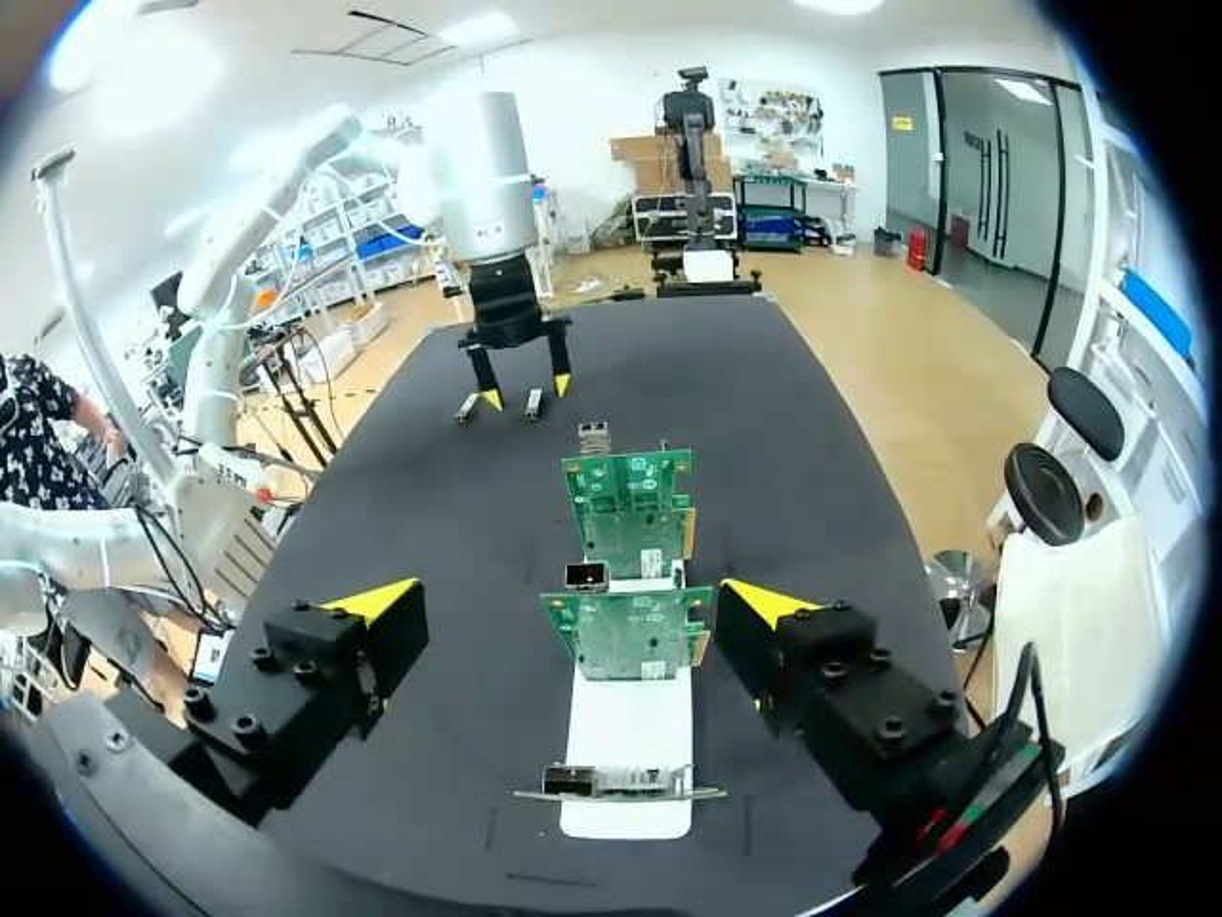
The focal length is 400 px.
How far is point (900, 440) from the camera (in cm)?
129.7
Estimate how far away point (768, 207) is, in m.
3.010
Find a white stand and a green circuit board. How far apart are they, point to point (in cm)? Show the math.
White stand: at (625, 725), depth ≈ 20.9 cm
Green circuit board: at (634, 514), depth ≈ 22.2 cm
Offset across the image ≈ 13.7 cm
Depth offset = 22.2 − 20.9 = 1.3 cm
Distance = √(offset across the image² + depth offset²) = √(13.7² + 1.3²) = 13.8 cm
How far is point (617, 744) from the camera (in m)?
0.200
